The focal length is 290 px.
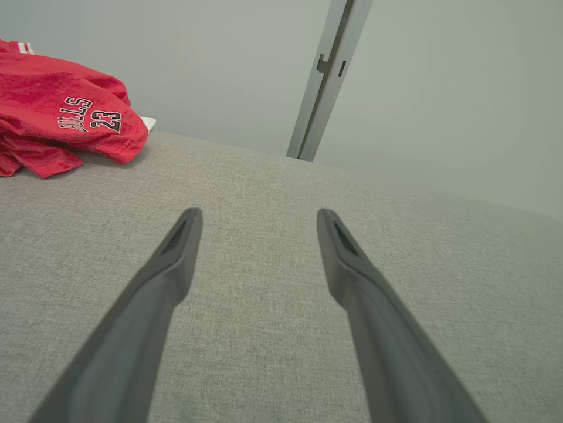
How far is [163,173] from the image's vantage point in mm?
316

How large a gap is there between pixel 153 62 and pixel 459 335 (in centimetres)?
70.7

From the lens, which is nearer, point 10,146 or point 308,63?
point 10,146

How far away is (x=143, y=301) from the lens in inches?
2.62

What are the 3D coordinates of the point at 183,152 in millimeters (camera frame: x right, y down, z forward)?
(-133, -81, 376)

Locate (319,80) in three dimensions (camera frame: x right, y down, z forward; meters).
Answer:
(0.088, -0.309, 0.672)

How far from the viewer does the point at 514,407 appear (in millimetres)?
212

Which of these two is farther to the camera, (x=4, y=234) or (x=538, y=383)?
(x=538, y=383)

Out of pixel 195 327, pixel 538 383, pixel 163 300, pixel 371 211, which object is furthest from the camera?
pixel 371 211

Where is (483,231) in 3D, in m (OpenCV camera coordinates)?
(0.273, 0.026, 0.414)

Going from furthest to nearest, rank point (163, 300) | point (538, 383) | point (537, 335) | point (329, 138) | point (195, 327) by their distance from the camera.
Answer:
point (329, 138), point (537, 335), point (538, 383), point (195, 327), point (163, 300)

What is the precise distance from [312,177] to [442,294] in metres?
0.21

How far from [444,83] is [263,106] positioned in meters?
0.43

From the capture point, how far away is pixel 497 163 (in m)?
0.85

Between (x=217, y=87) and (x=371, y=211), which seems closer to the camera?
(x=371, y=211)

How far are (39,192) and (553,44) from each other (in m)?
1.02

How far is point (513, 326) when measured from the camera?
27.3 cm

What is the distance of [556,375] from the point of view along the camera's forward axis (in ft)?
0.81

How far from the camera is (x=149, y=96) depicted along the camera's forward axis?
0.64m

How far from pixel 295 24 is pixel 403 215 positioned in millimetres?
471

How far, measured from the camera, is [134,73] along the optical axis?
1.991 feet

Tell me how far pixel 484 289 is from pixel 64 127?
1.481ft

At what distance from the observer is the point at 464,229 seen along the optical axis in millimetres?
401
